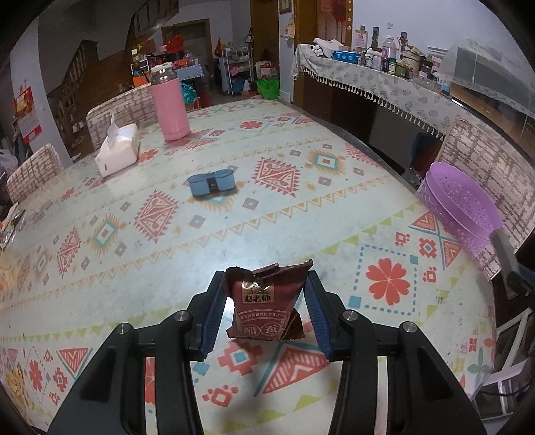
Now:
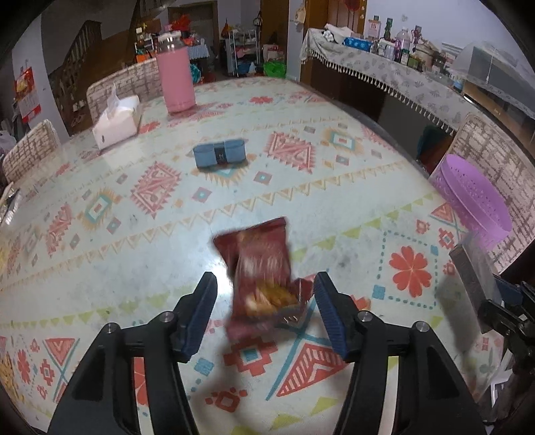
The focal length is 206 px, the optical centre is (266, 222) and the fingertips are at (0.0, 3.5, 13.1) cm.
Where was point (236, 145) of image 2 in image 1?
[226, 174]
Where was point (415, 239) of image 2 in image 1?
[393, 251]
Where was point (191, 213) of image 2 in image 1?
[188, 238]
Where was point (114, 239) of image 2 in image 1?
[122, 262]
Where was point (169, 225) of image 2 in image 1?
[170, 248]
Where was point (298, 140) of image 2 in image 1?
[284, 164]
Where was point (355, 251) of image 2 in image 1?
[333, 266]
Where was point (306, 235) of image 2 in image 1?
[287, 254]
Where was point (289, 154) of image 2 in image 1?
[274, 179]
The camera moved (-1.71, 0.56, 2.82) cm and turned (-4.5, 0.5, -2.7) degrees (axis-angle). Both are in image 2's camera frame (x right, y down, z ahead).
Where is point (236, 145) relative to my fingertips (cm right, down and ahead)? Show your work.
Match in image 1: (226, 174)
Lens distortion: small
Without the rotation = (226, 174) rotated by (4.5, -0.5, 2.7) degrees = (226, 155)
Disparity in x = 226 - 236 = -10 px
Pixels from centre = 226 - 266 = -40 px
Depth = (focal length · move right - pixels from centre · move ahead) / disparity = (206 · (-1.71) - (-40) · 2.82) / (-10) = (-352.26 - (-112.8)) / (-10) = -239.46 / (-10) = 23.9 cm
Right of the camera ≈ -3.7 cm
Down from the camera ≈ -9.6 cm
From the fingertips = (right, down, depth) - fingertips = (-3.7, -9.6, 23.9) - (0.0, 3.5, 13.1) = (-3.7, -13.1, 10.8) cm
Between the fingers? no
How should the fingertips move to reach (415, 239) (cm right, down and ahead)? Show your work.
Match in image 1: (393, 251)
Lens distortion: too large to triangulate
Depth ≈ 18.1 cm
Right of the camera ≈ 16.2 cm
Down from the camera ≈ 1.8 cm
From the fingertips = (right, down, depth) - fingertips = (16.2, 1.8, 18.1) - (0.0, 3.5, 13.1) = (16.2, -1.7, 5.0) cm
Between the fingers? no
